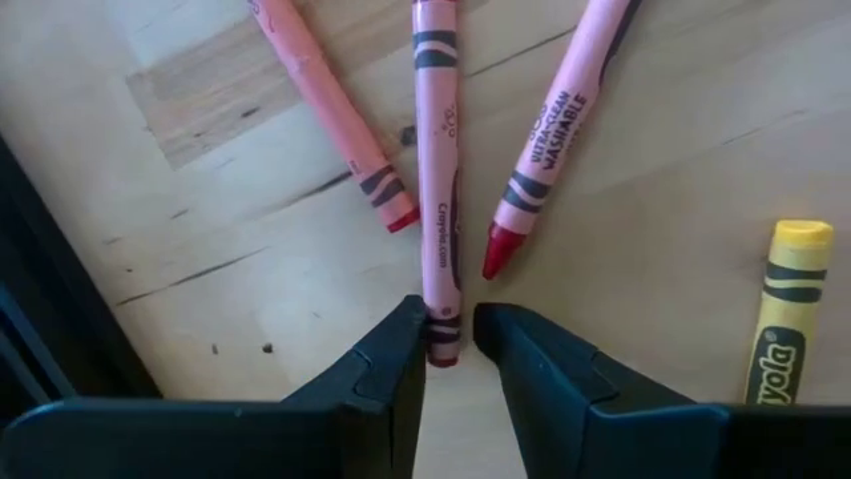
To pan the camera from the yellow crayon at column 799, row 257 toward the pink crayon at column 306, row 65, which way should it turn, right or left?
Answer: left
If the arm on the image's right takes whichever of the two is further right, which does it take, the pink-red crayon at column 439, row 292 or the yellow crayon at column 799, row 257?
Answer: the yellow crayon
In a pixel editor, which arrow, left or right, would you hold to drag a marker placed on the pink crayon at column 306, row 65 over to the pink-red crayon at column 439, row 292?
Answer: right
